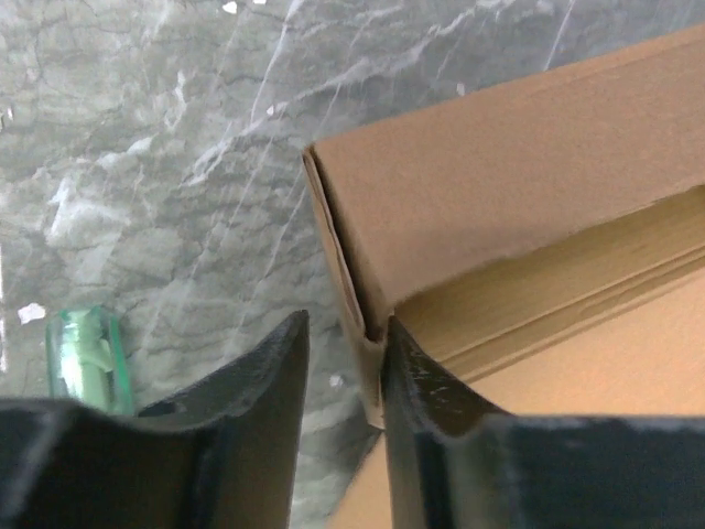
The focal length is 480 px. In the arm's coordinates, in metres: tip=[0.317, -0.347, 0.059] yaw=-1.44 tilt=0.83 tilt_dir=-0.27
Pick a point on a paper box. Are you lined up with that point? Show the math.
Paper box: at (560, 165)
Where the gripper would land if lowered straight down: (306, 297)
Error right in the image ≈ 0.053 m
Error up in the image ≈ 0.049 m
Image right, in the arm's axes = (cos(yaw), sin(yaw)) = (cos(-1.44), sin(-1.44)) = (0.130, -0.991)
Image up, in the arm's axes = (-sin(yaw), cos(yaw)) = (0.991, 0.130)
Move = error right × image right + error up × image up = 0.053 × (0.130, -0.991) + 0.049 × (0.991, 0.130) = (0.055, -0.046) m
New position = tip + move = (0.317, -0.347) + (0.055, -0.046) = (0.372, -0.393) m
Distance to move = √(0.055² + (-0.046)²) = 0.072 m
Lined up (within 0.02 m)? 0.072 ≥ 0.02, so no
